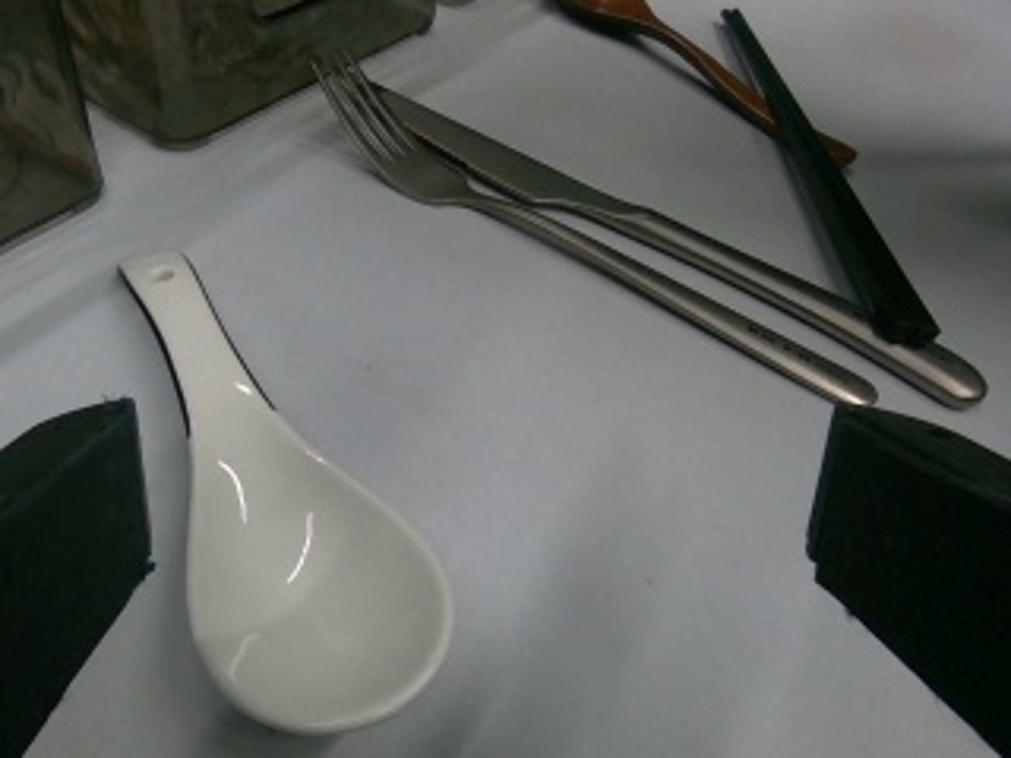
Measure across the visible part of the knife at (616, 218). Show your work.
Physical size: about 19.6 cm
Opposite edges: (397, 113), (980, 393)
Size in pixels = sqrt((980 - 397)^2 + (393 - 113)^2) = 647 px
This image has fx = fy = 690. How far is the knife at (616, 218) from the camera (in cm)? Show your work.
Depth = focal length * physical size / size in pixels = 690 * 19.6 / 647 = 20.9 cm
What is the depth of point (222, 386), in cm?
14.6
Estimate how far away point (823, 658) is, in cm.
13.9
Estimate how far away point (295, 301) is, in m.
0.184
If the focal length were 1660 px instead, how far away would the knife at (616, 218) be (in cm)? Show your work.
Depth = focal length * physical size / size in pixels = 1660 * 19.6 / 647 = 50.3 cm
